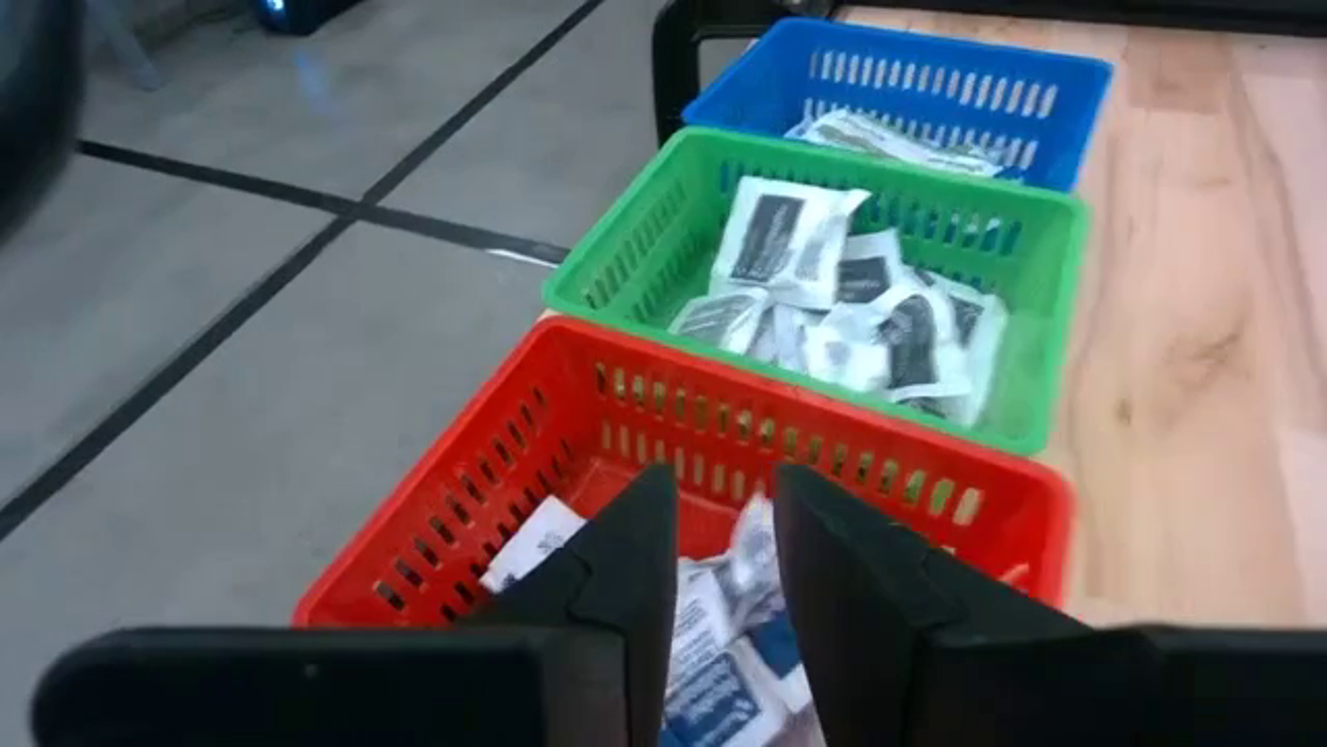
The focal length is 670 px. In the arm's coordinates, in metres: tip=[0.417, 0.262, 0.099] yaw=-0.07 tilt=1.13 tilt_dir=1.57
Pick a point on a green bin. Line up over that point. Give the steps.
Green bin: pixel (992, 231)
Spot straight below the gripper: (757, 671)
Offset right in the picture ≈ 0.099 m
Offset up in the picture ≈ 0.143 m
Picture right, in the arm's axes = (cos(yaw), sin(yaw)) = (cos(-0.07), sin(-0.07)) = (0.998, -0.070)
Picture up, in the arm's axes = (-sin(yaw), cos(yaw)) = (0.070, 0.998)
Move = offset right × picture right + offset up × picture up = 0.099 × (0.998, -0.070) + 0.143 × (0.070, 0.998) = (0.109, 0.136) m
Target = tip + move = (0.417, 0.262) + (0.109, 0.136) = (0.526, 0.398) m
Distance to move = √(0.109² + 0.136²) = 0.174 m
Lined up before moving (within 0.02 m)? 0.174 ≥ 0.02, so no
